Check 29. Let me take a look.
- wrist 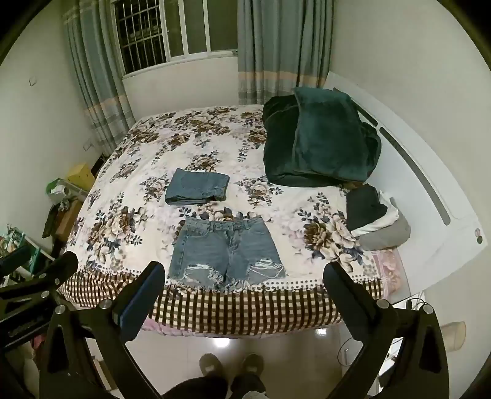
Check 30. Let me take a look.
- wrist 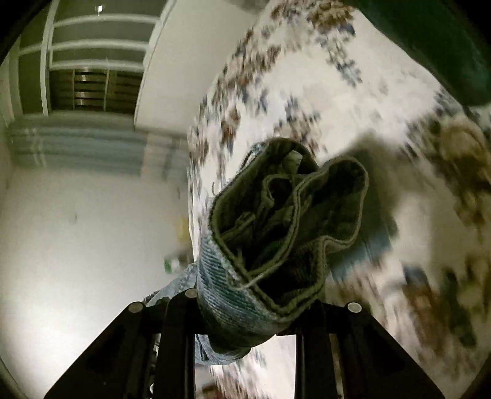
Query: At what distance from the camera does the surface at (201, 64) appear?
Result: 1.105m
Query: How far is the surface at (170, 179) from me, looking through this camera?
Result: 2.201m
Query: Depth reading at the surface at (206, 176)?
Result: 0.944m
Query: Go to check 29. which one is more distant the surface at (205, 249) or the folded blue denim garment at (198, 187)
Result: the folded blue denim garment at (198, 187)
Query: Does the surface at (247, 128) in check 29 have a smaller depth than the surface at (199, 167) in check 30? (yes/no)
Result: no
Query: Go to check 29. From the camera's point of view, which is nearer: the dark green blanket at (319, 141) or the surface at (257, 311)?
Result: the surface at (257, 311)
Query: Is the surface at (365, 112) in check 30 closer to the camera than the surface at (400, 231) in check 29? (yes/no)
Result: yes
